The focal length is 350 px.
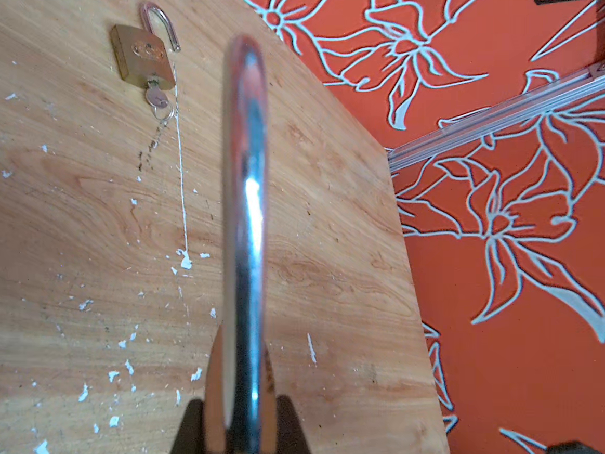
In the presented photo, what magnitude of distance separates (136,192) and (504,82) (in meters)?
0.724

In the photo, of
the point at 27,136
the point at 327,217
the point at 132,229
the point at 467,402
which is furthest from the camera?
the point at 467,402

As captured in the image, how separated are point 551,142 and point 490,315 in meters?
0.319

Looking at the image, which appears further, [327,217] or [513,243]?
[513,243]

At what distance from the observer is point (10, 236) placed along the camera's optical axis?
16.0 centimetres

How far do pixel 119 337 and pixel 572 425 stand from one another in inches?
27.41

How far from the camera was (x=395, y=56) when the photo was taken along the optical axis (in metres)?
0.628

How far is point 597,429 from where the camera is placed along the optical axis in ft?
2.000

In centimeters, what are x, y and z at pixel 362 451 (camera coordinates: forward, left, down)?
(39.9, -5.9, 22.3)

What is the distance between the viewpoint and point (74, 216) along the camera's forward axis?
19.3cm

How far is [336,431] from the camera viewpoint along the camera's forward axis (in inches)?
14.56

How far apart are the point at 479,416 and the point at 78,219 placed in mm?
723

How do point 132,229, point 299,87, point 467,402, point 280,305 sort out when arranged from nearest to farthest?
point 132,229
point 280,305
point 299,87
point 467,402

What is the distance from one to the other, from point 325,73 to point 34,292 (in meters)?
0.577

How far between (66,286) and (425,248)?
0.738 meters

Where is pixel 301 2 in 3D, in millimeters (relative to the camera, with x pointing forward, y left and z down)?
(510, 4, -306)

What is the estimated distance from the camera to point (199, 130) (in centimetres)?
31.3

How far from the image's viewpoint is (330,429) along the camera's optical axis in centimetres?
36.0

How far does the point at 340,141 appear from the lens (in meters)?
0.606

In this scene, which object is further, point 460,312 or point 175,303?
point 460,312

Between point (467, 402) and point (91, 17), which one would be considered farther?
point (467, 402)

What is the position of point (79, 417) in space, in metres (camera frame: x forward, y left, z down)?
(0.170, 0.119, 0.096)

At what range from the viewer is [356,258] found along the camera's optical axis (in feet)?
1.742
